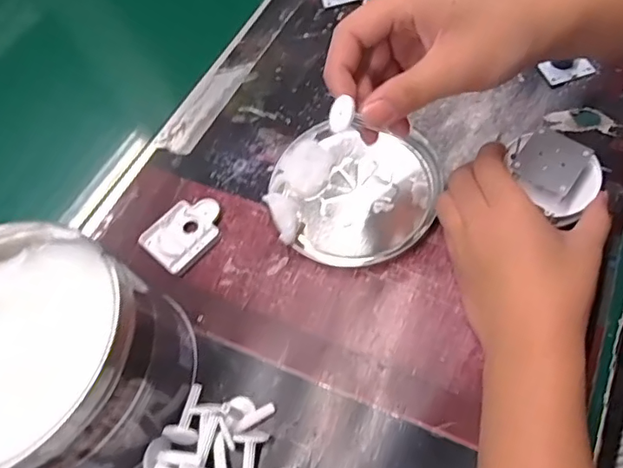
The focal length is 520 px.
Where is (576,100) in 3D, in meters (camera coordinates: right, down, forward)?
(0.221, -0.112, 0.398)

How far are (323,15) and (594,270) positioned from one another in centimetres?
34.6

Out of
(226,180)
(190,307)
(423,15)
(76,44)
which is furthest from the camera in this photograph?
(76,44)

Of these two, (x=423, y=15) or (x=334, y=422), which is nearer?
(x=423, y=15)

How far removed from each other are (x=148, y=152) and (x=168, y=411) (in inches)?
8.36

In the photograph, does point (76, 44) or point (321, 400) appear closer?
point (321, 400)

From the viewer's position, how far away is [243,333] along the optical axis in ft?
1.20

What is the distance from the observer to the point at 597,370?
1.015 ft

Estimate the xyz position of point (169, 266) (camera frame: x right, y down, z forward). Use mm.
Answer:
(-98, 21, 392)

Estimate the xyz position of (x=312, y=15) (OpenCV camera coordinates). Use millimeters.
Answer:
(2, -214, 495)

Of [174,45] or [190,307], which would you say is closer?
[190,307]

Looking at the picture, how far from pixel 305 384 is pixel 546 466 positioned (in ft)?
0.49

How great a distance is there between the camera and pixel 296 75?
46.4 cm

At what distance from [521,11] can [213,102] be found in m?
0.28

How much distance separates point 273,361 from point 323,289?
0.06m

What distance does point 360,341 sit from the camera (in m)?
0.35

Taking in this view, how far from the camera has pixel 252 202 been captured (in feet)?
1.36

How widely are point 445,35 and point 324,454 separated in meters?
0.25

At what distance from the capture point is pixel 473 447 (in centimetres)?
30.6

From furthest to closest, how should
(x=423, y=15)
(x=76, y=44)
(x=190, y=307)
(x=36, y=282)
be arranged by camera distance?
(x=76, y=44) > (x=190, y=307) > (x=36, y=282) > (x=423, y=15)

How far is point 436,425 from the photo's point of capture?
12.41 inches

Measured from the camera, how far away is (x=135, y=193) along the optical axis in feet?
1.44

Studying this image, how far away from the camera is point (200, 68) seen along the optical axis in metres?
0.95
